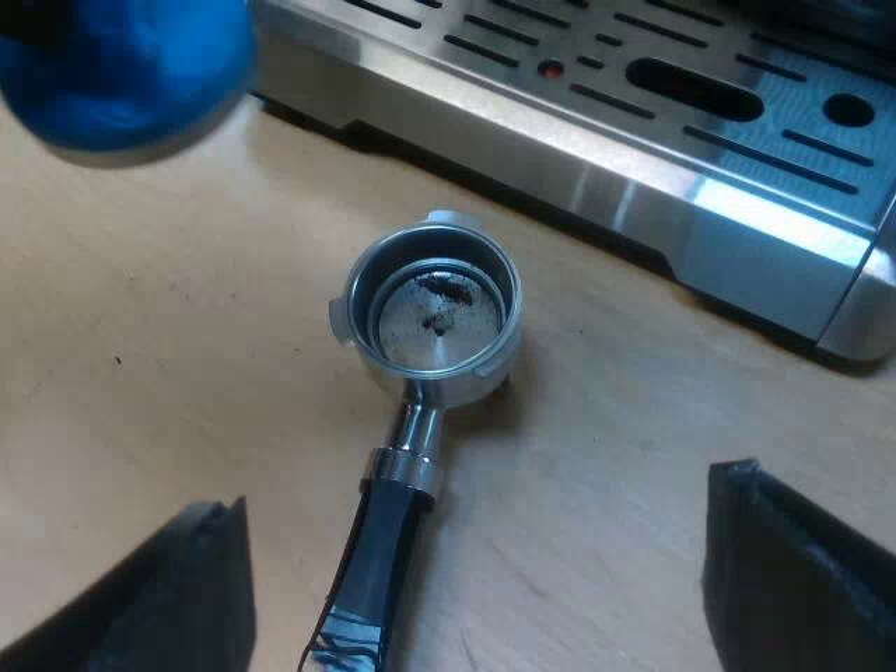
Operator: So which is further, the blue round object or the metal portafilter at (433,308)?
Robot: Looks like the metal portafilter.
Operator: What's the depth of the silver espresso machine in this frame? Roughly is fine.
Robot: Depth: 321mm.
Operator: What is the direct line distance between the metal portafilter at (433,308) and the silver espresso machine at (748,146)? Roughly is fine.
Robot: About 133mm, straight-line.
